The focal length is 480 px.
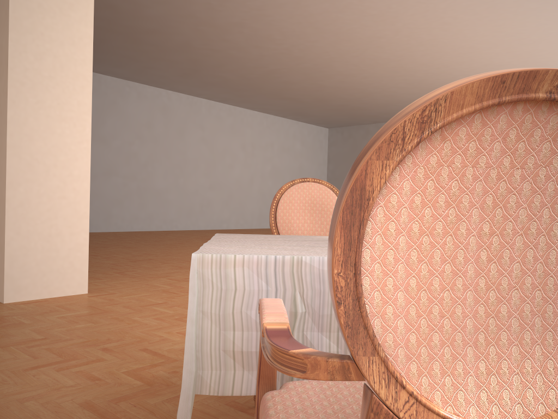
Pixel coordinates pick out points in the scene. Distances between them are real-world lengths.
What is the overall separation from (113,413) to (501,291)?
5.44 feet

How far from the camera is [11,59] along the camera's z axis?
3607mm

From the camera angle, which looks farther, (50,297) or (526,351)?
(50,297)

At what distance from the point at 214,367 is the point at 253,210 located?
50.8ft

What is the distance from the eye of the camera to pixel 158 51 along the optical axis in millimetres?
10232

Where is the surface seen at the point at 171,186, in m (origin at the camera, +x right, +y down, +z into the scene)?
(-3.09, -0.82, 13.97)

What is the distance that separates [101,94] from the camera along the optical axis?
1226cm

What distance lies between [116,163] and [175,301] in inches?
379

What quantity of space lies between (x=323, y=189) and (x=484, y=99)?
188 cm

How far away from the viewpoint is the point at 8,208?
11.9 feet

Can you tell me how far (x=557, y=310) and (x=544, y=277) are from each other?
41 millimetres

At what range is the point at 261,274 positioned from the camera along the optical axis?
105cm

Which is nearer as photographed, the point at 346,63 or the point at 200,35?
the point at 200,35

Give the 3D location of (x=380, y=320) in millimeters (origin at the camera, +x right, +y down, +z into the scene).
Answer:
(111, 115, 531)

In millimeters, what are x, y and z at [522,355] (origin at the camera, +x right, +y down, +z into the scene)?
(273, 157, 541)

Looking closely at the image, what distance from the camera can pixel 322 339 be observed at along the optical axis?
1063 millimetres

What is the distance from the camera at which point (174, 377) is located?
2.19 meters

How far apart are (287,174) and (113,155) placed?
702 cm

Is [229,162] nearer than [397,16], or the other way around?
[397,16]

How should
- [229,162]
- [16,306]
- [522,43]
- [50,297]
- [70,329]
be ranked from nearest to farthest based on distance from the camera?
[70,329] < [16,306] < [50,297] < [522,43] < [229,162]

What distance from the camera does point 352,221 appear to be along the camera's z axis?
51cm

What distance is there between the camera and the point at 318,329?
3.49 feet

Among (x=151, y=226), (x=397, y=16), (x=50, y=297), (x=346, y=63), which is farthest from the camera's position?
(x=151, y=226)
